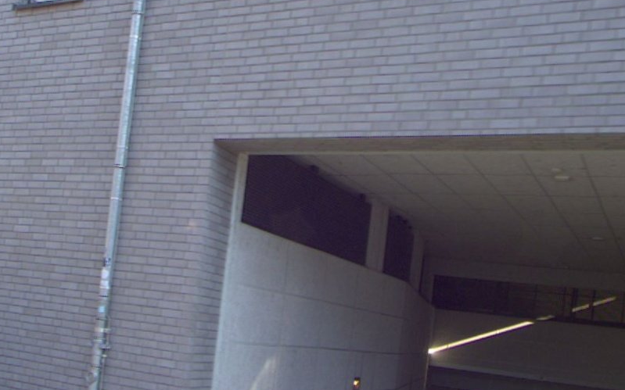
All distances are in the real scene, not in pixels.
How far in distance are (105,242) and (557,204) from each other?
630 centimetres

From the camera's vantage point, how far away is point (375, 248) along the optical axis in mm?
11956

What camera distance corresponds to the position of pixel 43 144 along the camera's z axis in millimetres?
8547

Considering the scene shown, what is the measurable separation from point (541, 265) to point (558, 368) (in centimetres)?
359

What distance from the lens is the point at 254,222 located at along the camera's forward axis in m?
8.52

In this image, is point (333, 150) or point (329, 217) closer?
point (333, 150)

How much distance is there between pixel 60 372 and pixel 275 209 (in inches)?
119

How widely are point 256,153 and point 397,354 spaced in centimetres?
626

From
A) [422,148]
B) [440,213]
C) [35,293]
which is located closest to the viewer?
[422,148]

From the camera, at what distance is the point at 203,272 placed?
7480mm

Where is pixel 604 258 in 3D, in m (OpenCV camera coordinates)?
(5.72, 1.25, 15.86)

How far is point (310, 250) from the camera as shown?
9749 millimetres

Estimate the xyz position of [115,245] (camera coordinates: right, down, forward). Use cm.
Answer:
(-201, 49, 775)

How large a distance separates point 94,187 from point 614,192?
6.25m

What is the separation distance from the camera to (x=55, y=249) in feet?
26.9

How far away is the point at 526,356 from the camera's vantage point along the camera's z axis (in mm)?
20328

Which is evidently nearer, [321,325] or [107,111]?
[107,111]

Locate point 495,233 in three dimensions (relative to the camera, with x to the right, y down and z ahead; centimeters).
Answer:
(320, 68, 1406)

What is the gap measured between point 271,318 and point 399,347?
16.3 feet

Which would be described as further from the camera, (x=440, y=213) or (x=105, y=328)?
(x=440, y=213)

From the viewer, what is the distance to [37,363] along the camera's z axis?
26.2 feet

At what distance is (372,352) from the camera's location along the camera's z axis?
1206 cm

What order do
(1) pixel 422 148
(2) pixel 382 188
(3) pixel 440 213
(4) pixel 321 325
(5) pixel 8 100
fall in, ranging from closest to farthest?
(1) pixel 422 148 < (5) pixel 8 100 < (4) pixel 321 325 < (2) pixel 382 188 < (3) pixel 440 213
